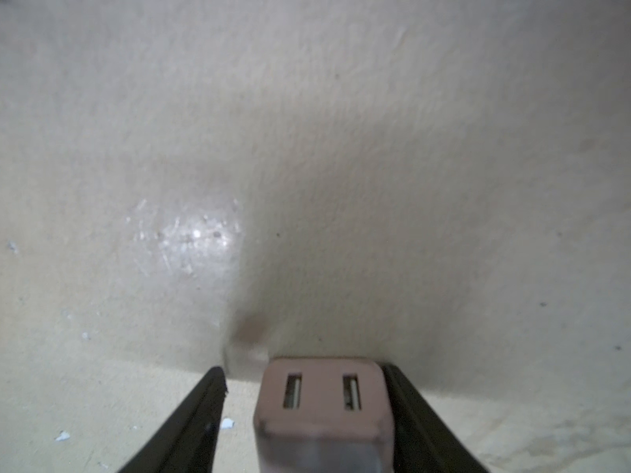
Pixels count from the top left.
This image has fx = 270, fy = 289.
- Compare the depth of the spot at pixel (19, 448) and the spot at pixel (441, 363). Which is farther? Use a full sentence.
- Measured from the camera, the farther of the spot at pixel (19, 448) and the spot at pixel (441, 363) is the spot at pixel (19, 448).
- How long would a straight line from the spot at pixel (126, 213) to the lone mauve plug seen at (323, 405) be? Use a full sentence.
- A straight line from the spot at pixel (126, 213) to the lone mauve plug seen at (323, 405) would be 2.9 in long.
- What's the distance from my viewpoint to the lone mauve plug seen at (323, 405)? Use a full sentence.
- Along the camera's viewing axis, the lone mauve plug seen at (323, 405) is 2.9 in out.
- i need the depth for the spot at pixel (243, 399)
Use a full sentence.
- The range from the camera to the spot at pixel (243, 399) is 4.0 in.
- How far from the camera would you say the spot at pixel (511, 280) is? Use a full sentence.
- Along the camera's viewing axis, the spot at pixel (511, 280) is 3.1 in out.
